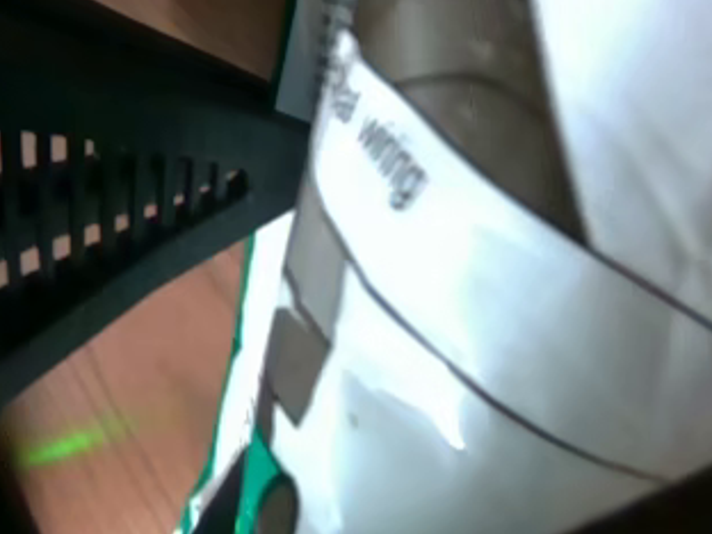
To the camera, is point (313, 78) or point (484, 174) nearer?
point (484, 174)

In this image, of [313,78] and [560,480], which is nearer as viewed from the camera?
[560,480]

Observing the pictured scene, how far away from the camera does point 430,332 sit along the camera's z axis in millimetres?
63

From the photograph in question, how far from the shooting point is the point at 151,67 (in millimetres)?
103

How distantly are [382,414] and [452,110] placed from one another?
0.027 meters

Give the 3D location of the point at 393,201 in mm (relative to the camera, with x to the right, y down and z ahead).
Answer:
(3, -6, 65)

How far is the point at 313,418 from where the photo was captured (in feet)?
0.227

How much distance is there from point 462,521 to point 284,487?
0.017 m

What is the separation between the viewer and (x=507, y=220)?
61mm

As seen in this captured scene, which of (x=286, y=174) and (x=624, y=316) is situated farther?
(x=286, y=174)

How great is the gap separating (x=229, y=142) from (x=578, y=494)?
72mm

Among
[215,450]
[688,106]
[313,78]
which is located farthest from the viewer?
[215,450]

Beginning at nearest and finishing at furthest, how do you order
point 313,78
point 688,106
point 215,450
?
point 688,106
point 313,78
point 215,450

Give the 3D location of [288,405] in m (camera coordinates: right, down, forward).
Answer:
(-0.007, 0.013, 0.071)

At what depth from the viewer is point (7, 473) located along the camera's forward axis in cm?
32.9

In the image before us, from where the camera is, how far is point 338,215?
67mm

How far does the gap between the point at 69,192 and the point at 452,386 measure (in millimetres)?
61

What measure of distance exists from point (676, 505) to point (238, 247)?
0.318 feet

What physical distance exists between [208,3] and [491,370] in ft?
0.382

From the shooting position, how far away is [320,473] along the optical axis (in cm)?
6.8

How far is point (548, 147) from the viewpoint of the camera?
6.0cm

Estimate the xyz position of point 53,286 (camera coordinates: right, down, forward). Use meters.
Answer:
(-0.043, 0.003, 0.104)

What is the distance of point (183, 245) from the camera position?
0.115 m
